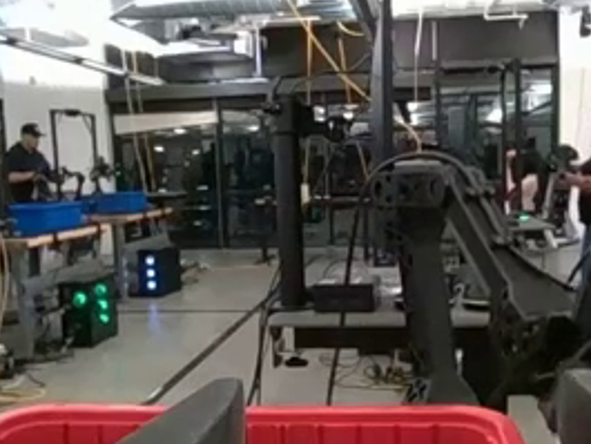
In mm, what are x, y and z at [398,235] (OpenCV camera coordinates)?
(110, 15, 765)

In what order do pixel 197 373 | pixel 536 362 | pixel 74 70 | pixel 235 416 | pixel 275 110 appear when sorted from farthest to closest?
pixel 74 70
pixel 197 373
pixel 275 110
pixel 536 362
pixel 235 416

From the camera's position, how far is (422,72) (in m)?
5.70

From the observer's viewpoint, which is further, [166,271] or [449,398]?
[166,271]

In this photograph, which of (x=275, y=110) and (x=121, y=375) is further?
(x=121, y=375)

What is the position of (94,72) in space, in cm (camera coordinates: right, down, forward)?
(-160.2, -118.8, 595.7)

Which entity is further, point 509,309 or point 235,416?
point 509,309

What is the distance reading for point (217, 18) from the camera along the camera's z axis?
18.401 feet

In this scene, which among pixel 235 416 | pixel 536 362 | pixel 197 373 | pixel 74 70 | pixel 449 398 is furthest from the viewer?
pixel 74 70

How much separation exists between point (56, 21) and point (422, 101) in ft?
9.24

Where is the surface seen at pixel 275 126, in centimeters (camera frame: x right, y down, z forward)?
(-3.4, -17.1, 132.2)

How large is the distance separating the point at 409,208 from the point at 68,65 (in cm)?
556.2

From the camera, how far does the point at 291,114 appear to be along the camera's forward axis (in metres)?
1.31

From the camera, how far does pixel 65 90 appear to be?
584.0cm

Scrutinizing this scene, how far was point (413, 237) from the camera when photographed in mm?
753

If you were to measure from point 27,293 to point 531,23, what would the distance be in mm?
4167

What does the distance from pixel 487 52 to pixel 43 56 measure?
11.261ft

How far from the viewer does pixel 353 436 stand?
579 mm

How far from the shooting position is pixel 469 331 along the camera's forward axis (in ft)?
3.95

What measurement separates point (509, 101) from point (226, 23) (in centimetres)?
233.1

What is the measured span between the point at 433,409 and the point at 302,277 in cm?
76.7

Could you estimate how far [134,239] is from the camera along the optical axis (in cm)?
609.5

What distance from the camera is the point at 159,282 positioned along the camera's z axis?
6074 mm
